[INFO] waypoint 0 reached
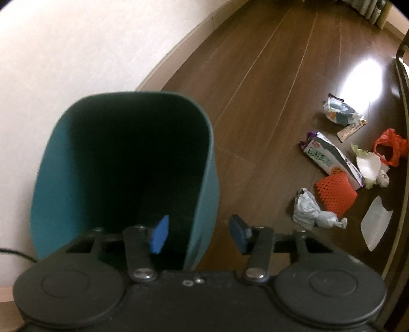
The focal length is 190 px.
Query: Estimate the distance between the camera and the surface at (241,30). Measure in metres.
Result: 0.572 m
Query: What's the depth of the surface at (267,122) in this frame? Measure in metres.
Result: 0.472 m
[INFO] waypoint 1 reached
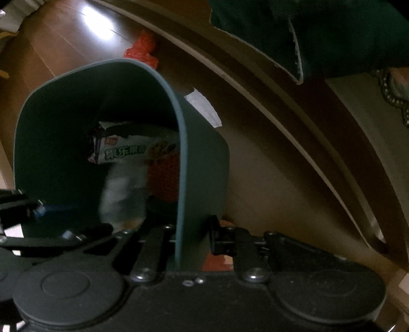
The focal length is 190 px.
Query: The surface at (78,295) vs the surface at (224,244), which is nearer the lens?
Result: the surface at (78,295)
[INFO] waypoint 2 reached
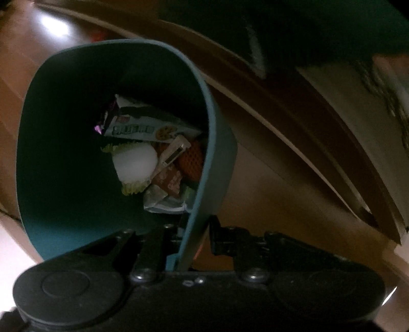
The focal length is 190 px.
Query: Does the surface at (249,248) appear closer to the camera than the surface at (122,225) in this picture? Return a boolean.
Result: true
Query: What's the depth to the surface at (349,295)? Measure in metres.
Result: 0.036 m
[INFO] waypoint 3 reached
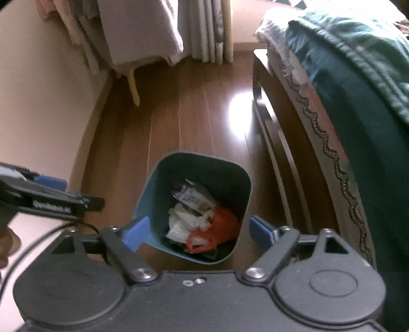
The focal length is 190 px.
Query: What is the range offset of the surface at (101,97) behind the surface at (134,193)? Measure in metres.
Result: 0.254 m
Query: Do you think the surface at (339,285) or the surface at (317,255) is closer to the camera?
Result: the surface at (339,285)
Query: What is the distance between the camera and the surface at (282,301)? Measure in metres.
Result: 0.042 m
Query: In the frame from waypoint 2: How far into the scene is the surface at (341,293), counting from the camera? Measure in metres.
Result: 0.038 m
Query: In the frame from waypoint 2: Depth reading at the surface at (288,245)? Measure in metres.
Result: 0.078 m
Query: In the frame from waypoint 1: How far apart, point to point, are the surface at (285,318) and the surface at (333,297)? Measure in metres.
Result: 0.017 m
